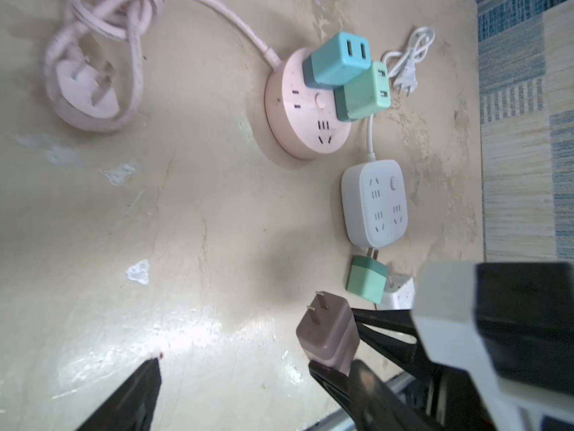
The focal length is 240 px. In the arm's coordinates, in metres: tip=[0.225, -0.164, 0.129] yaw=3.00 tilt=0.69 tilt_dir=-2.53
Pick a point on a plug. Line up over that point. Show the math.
Plug: pixel (327, 328)
Spot straight below the gripper: (176, 274)
Gap right in the picture: about 0.080 m
Gap up in the picture: about -0.027 m
Picture right, in the arm's axes = (cos(yaw), sin(yaw)) = (cos(3.00), sin(3.00)) = (-0.990, 0.141)
Picture up, in the arm's axes = (-sin(yaw), cos(yaw)) = (-0.141, -0.990)
Move = gap right * picture right + gap up * picture up = 0.080 * (-0.990, 0.141) + (-0.027) * (-0.141, -0.990) = (-0.075, 0.038) m
Goal = tip + move = (0.225, -0.164) + (-0.075, 0.038) = (0.150, -0.126) m
Distance to move = sqrt((-0.075)^2 + 0.038^2) = 0.084 m
Lined up before moving (within 0.02 m)? 0.084 >= 0.02, so no
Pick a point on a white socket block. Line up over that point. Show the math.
White socket block: pixel (374, 198)
Spot straight below the gripper: (176, 274)
Gap right in the picture: about 0.227 m
Gap up in the picture: about 0.059 m
Picture right, in the arm's axes = (cos(yaw), sin(yaw)) = (cos(3.00), sin(3.00)) = (-0.990, 0.141)
Picture up, in the arm's axes = (-sin(yaw), cos(yaw)) = (-0.141, -0.990)
Move = gap right * picture right + gap up * picture up = 0.227 * (-0.990, 0.141) + 0.059 * (-0.141, -0.990) = (-0.233, -0.026) m
Goal = tip + move = (0.225, -0.164) + (-0.233, -0.026) = (-0.008, -0.190) m
Distance to move = sqrt((-0.233)^2 + (-0.026)^2) = 0.234 m
Lined up before moving (within 0.02 m)? 0.234 >= 0.02, so no
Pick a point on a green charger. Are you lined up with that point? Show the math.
Green charger: pixel (367, 279)
Spot straight below the gripper: (176, 274)
Gap right in the picture: about 0.216 m
Gap up in the picture: about -0.031 m
Picture right, in the arm's axes = (cos(yaw), sin(yaw)) = (cos(3.00), sin(3.00)) = (-0.990, 0.141)
Picture up, in the arm's axes = (-sin(yaw), cos(yaw)) = (-0.141, -0.990)
Move = gap right * picture right + gap up * picture up = 0.216 * (-0.990, 0.141) + (-0.031) * (-0.141, -0.990) = (-0.209, 0.061) m
Goal = tip + move = (0.225, -0.164) + (-0.209, 0.061) = (0.016, -0.103) m
Distance to move = sqrt((-0.209)^2 + 0.061^2) = 0.218 m
Lined up (within 0.02 m)? 0.218 >= 0.02, so no
